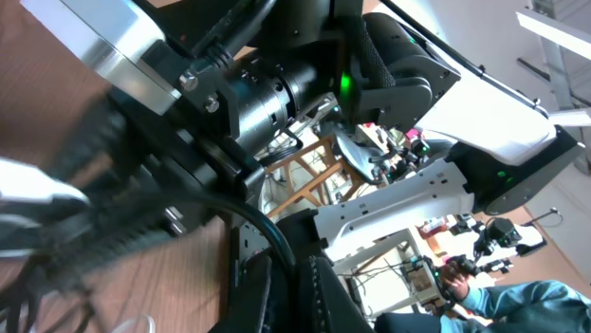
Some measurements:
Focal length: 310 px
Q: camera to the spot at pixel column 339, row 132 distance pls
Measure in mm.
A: 2315 mm
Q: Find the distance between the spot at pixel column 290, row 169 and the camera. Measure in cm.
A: 249 cm
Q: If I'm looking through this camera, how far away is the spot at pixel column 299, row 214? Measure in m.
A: 0.43 m
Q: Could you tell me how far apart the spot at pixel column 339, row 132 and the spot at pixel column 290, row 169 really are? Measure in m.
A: 0.49 m
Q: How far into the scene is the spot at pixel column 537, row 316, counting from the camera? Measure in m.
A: 1.08 m
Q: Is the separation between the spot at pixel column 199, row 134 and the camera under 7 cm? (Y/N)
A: N
